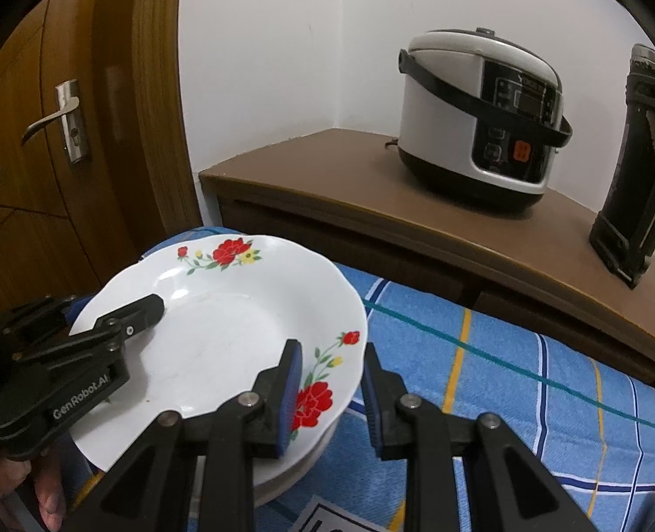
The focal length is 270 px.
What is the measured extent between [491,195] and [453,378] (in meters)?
0.20

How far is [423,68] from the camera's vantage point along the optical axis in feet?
0.69

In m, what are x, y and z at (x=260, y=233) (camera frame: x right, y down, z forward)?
(-0.088, -0.043, 0.341)

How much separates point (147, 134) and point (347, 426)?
0.36m

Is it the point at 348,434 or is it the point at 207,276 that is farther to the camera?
the point at 207,276

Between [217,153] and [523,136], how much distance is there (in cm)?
39.7

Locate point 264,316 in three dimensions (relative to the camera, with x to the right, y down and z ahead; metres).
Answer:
(-0.039, 0.030, 0.159)

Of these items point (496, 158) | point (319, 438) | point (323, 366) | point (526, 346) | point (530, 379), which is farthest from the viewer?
point (496, 158)

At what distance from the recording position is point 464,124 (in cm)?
21.1

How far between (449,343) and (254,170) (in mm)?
310

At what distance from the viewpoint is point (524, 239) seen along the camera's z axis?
0.22 meters

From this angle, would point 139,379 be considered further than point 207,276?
No

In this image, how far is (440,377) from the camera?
0.16 metres

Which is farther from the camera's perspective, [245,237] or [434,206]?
[434,206]

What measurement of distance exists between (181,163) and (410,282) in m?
0.32

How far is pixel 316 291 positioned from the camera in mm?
152

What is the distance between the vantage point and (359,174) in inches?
12.84

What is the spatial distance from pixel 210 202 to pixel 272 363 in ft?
1.07

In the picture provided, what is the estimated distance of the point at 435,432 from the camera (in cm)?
5.8

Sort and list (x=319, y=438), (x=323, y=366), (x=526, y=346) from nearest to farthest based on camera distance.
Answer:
(x=319, y=438) → (x=323, y=366) → (x=526, y=346)

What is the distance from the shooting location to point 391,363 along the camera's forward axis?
168 mm

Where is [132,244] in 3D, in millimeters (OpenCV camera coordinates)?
(-401, -50, 445)

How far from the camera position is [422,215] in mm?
243
